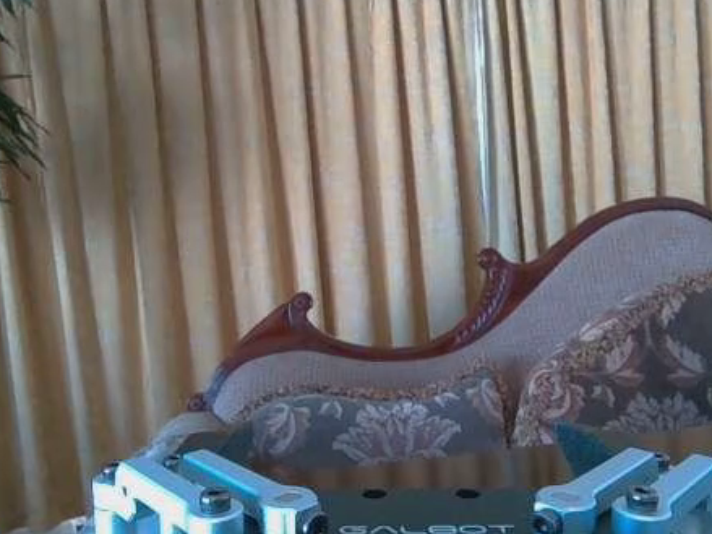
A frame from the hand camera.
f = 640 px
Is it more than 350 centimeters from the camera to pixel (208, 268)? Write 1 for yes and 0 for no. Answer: 0
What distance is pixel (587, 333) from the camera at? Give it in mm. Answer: Roughly 1665 millimeters
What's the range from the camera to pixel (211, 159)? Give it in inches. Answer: Roughly 92.0 inches
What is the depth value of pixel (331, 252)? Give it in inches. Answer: Roughly 93.2 inches
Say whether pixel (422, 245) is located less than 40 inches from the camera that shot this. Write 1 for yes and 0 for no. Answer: 0
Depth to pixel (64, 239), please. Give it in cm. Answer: Roughly 230.1 centimeters
